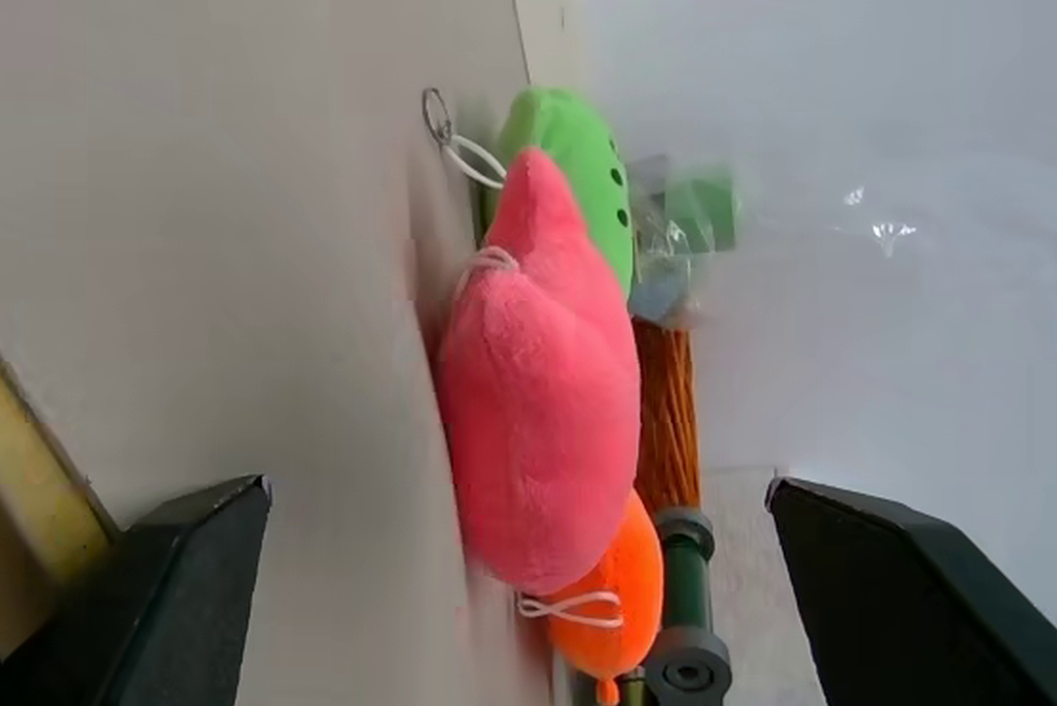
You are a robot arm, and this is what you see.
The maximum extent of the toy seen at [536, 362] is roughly 3.8 inches.
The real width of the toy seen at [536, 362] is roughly 1.8 inches.
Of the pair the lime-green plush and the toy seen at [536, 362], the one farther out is the lime-green plush.
